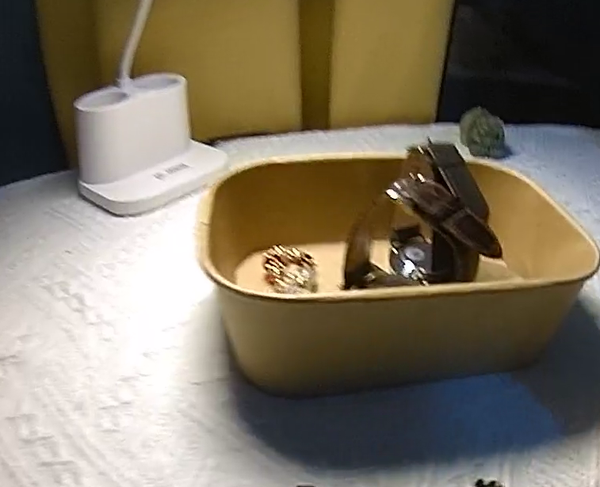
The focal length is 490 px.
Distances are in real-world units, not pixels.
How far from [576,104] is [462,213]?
482mm

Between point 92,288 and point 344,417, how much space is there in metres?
0.16

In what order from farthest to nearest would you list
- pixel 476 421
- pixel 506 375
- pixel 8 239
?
pixel 8 239
pixel 506 375
pixel 476 421

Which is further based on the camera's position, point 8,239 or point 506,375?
point 8,239

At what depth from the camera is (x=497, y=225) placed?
25.9 centimetres

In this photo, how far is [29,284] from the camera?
0.26 meters

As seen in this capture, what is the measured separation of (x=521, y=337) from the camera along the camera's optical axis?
0.591 ft

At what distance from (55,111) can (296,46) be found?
23.4 centimetres

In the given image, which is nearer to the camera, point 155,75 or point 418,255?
point 418,255

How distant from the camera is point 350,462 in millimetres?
161

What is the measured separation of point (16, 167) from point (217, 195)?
321 millimetres

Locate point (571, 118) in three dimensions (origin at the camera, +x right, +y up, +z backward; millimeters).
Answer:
(330, 181, -543)

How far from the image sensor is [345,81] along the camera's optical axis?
0.45m

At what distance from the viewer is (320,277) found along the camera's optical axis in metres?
0.25

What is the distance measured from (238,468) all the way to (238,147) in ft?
1.03

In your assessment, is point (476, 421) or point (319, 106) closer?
point (476, 421)

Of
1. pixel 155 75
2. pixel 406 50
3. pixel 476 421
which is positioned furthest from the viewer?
pixel 406 50

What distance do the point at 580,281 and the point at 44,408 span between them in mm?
229

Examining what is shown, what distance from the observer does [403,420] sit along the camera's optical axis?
0.18 m

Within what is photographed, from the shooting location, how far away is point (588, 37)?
500mm

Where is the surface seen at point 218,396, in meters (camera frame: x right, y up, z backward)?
(-0.034, -0.060, -0.190)

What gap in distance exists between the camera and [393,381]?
0.613ft

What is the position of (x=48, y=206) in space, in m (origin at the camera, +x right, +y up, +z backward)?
(-0.199, 0.041, -0.352)
